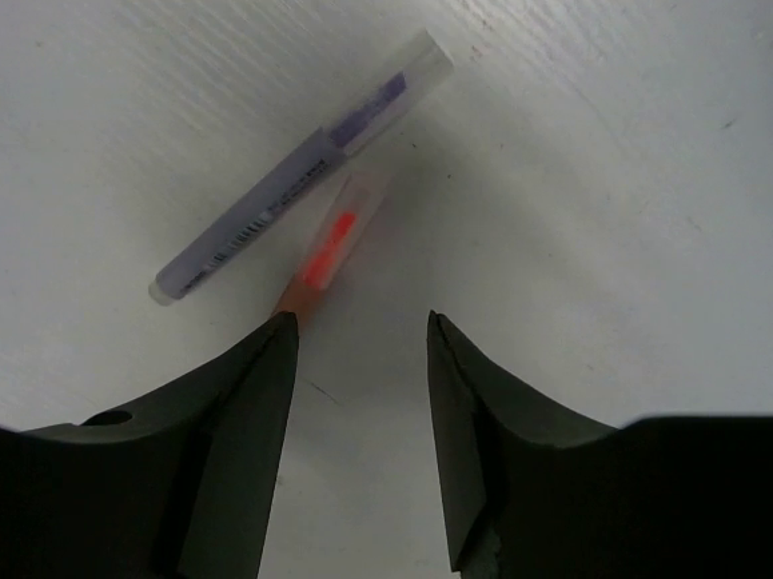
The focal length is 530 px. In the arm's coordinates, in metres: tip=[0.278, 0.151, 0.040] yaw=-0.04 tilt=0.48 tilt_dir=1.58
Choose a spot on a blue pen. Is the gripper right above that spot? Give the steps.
Blue pen: pixel (419, 66)
Where the gripper would land: (367, 282)
Offset right in the image: about 0.015 m
Offset up in the image: about 0.069 m
Image right, in the arm's axes = (cos(yaw), sin(yaw)) = (cos(-0.04), sin(-0.04)) = (0.999, -0.040)
Image up, in the arm's axes = (-sin(yaw), cos(yaw)) = (0.040, 0.999)
Move = offset right * image right + offset up * image up = 0.015 * (0.999, -0.040) + 0.069 * (0.040, 0.999) = (0.018, 0.068) m
New position = tip + move = (0.278, 0.151) + (0.018, 0.068) = (0.296, 0.219) m
Length of the move = sqrt(0.018^2 + 0.068^2) = 0.070 m
Lined up (within 0.02 m)? 0.070 >= 0.02, so no
